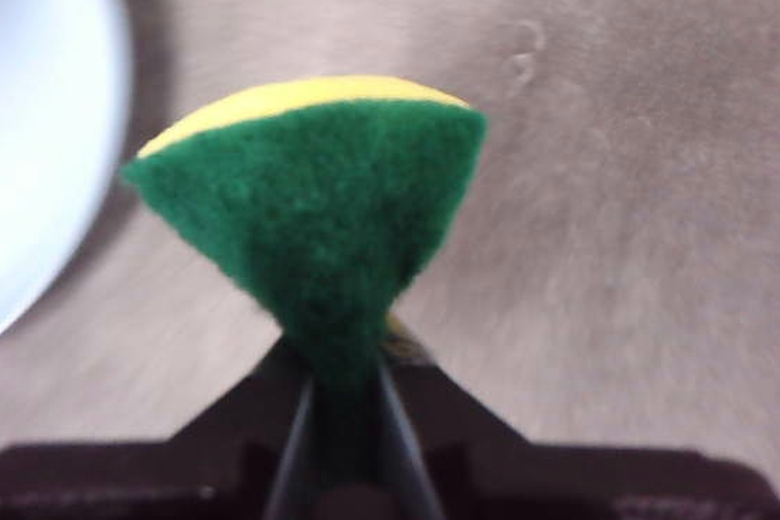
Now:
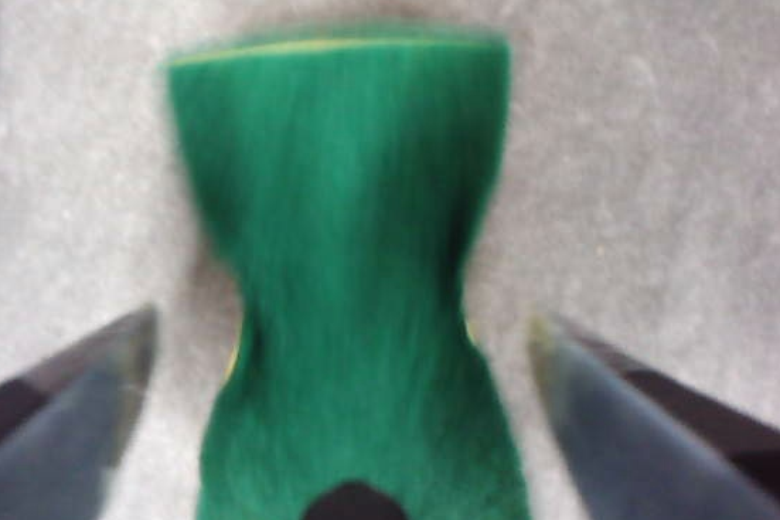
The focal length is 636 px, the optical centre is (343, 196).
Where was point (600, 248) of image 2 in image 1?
[571, 255]
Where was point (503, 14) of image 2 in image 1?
[508, 97]
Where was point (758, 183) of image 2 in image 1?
[680, 217]
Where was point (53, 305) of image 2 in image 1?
[196, 273]
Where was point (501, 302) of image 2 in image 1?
[502, 289]
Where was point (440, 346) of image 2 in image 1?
moved
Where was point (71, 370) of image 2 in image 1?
on the gripper
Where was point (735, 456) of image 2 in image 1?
on the gripper
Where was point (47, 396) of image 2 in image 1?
on the gripper
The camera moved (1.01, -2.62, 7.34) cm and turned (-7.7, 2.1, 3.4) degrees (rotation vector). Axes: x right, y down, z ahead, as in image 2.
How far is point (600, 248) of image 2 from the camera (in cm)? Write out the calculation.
Match in image 1: (571, 255)
Lens distortion: small
Corrected for the turn = (571, 255) rotated by (7.7, -2.1, -3.4) degrees = (545, 156)
Disparity in y = 156 - 248 = -92 px
Pixels from centre = 156 - 196 = -40 px
Depth = (focal length * move down - pixels from centre * move ahead) / disparity = (636 * (-2.62) - (-40) * 7.34) / (-92) = (-1666.32 - (-293.6)) / (-92) = -1372.72 / (-92) = 14.9 cm
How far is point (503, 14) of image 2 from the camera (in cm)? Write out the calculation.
Match in image 1: (508, 97)
Lens distortion: small
Corrected for the turn = (508, 97) rotated by (7.7, -2.1, -3.4) degrees = (479, -1)
Disparity in x = 479 - 503 = -24 px
Pixels from centre = 479 - 343 = 136 px
Depth = (focal length * move right - pixels from centre * move ahead) / disparity = (636 * 1.01 - 136 * 7.34) / (-24) = (642.36 - 998.24) / (-24) = -355.88 / (-24) = 14.8 cm
